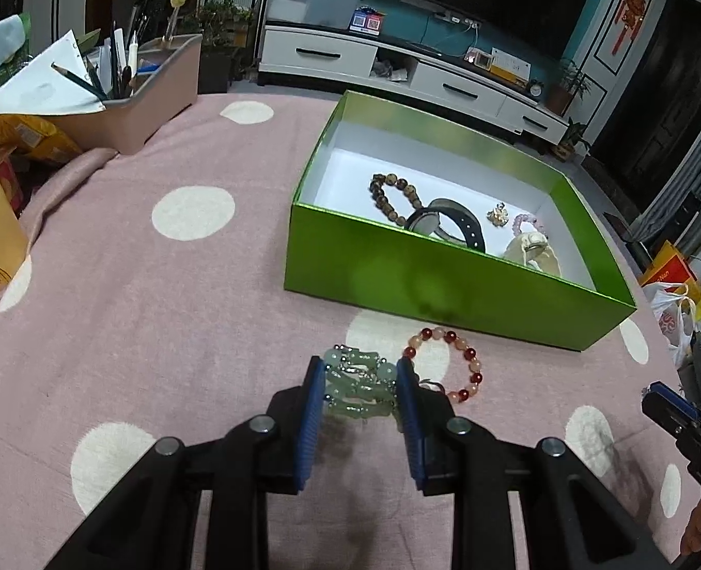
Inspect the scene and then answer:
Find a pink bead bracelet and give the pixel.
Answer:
[527,223]

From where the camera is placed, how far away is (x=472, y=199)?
0.34m

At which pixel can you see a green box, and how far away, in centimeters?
(411,272), 18.1 centimeters

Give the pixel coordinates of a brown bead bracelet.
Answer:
(393,197)

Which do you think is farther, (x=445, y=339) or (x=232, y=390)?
(x=445, y=339)

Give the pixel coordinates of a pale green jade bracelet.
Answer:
(357,388)

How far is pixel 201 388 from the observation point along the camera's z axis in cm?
15.7

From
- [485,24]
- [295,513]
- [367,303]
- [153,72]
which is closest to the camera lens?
[295,513]

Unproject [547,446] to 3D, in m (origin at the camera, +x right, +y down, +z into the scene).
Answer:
(0.051, 0.042, 0.063)

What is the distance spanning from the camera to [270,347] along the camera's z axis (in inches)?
7.23

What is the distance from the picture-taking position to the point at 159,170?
25.6cm

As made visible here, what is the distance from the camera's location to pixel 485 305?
197 millimetres

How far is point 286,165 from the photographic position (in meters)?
0.30

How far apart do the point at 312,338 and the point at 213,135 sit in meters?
0.27

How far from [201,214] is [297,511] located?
222mm

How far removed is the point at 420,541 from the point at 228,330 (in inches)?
6.60

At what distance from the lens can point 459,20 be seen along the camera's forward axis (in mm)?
1349

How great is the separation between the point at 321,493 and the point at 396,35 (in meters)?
2.15

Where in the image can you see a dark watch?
(455, 223)

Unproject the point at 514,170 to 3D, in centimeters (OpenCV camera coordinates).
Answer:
(19.1, -13.4, 31.8)

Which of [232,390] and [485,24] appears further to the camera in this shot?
[485,24]

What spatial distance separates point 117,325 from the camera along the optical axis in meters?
0.16
